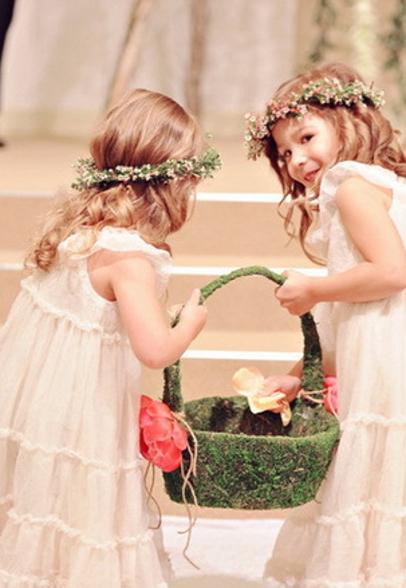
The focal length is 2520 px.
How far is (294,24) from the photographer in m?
14.8

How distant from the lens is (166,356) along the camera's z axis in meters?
5.10

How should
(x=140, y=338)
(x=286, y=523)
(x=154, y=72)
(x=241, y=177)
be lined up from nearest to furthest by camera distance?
1. (x=140, y=338)
2. (x=286, y=523)
3. (x=241, y=177)
4. (x=154, y=72)

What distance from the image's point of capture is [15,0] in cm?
1346

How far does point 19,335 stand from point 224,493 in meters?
0.62

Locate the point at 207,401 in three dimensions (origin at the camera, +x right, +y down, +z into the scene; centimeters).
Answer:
(1, 25, 590)

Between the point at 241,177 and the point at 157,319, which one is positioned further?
the point at 241,177

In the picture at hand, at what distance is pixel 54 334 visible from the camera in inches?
213

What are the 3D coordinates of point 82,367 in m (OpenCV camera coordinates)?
(-0.25, 0.15, 5.29)

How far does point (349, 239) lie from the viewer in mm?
5795

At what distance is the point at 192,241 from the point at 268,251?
29 cm

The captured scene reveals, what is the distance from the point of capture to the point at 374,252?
5.56m

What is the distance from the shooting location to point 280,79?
14883 millimetres

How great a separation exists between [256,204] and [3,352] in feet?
13.4

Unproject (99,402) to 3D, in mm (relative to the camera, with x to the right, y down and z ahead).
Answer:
(-216, 227, 5272)

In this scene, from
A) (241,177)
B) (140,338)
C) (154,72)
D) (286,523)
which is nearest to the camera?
(140,338)

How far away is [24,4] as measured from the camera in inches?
582

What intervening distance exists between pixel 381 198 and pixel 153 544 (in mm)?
960

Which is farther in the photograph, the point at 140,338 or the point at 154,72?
the point at 154,72

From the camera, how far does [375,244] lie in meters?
5.57

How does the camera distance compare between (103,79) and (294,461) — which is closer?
(294,461)

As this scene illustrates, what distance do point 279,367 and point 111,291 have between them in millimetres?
3015

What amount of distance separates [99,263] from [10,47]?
976 centimetres
